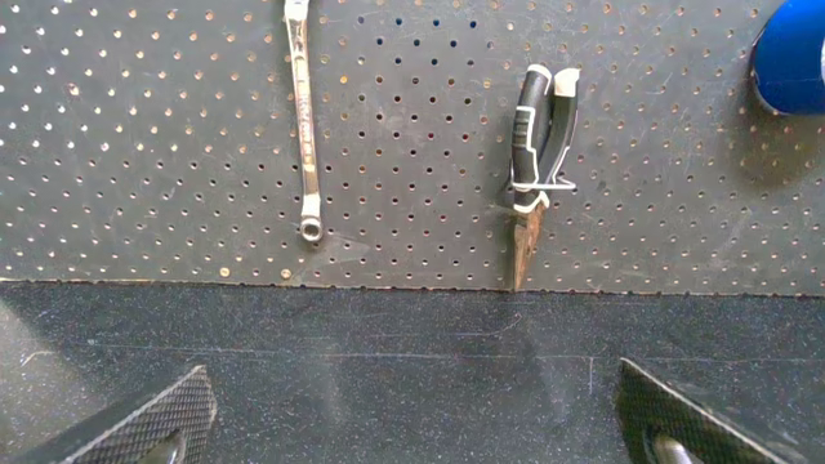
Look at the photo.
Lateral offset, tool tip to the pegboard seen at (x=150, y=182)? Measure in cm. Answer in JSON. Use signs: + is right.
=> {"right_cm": -21.5}
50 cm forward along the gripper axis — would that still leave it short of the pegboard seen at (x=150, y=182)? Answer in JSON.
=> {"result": false}
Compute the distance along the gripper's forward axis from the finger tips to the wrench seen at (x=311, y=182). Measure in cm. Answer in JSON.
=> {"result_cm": 22.8}
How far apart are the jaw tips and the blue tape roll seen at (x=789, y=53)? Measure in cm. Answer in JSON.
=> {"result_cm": 35.2}
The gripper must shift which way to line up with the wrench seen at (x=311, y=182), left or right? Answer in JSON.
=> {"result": "left"}
